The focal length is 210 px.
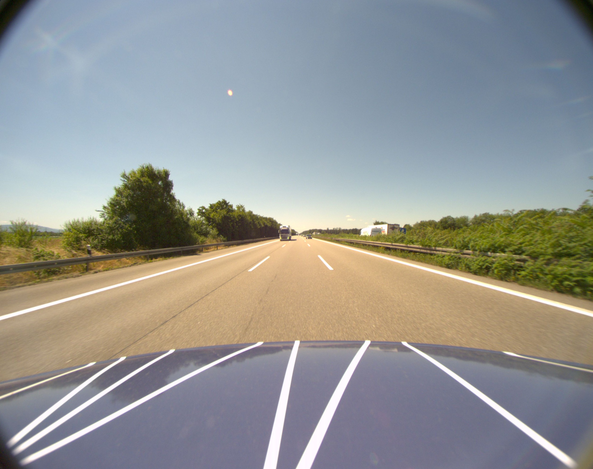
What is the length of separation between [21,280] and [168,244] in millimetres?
11213

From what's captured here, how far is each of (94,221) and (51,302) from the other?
43.1 feet

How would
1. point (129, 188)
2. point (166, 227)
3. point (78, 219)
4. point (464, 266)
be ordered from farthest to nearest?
1. point (166, 227)
2. point (129, 188)
3. point (78, 219)
4. point (464, 266)

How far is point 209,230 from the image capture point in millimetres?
31243

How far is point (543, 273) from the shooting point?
5318mm

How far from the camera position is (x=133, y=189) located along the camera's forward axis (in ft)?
57.5

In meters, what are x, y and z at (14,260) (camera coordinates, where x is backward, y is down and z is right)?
(-9.56, 1.09, -12.98)

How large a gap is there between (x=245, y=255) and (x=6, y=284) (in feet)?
37.4

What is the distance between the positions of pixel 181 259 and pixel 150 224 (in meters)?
5.39

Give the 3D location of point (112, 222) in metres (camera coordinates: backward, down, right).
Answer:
(-14.85, -0.98, -13.23)

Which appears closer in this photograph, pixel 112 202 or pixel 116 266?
pixel 116 266

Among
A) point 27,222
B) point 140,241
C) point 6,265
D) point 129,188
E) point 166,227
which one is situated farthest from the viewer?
point 166,227

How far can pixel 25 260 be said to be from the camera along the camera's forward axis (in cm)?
974

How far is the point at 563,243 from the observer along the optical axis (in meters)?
5.89

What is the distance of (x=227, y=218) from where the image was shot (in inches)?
1444

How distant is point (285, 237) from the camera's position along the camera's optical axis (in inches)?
2081

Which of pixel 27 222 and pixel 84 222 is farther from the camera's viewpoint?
pixel 84 222

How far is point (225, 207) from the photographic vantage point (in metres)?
37.3

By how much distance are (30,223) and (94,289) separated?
35.3 ft

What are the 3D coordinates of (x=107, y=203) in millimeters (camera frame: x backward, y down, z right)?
(-15813, -2485, -14437)

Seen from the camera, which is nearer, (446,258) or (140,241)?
(446,258)

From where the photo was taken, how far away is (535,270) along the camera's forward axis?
17.8 feet

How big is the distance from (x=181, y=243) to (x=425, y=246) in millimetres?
21571
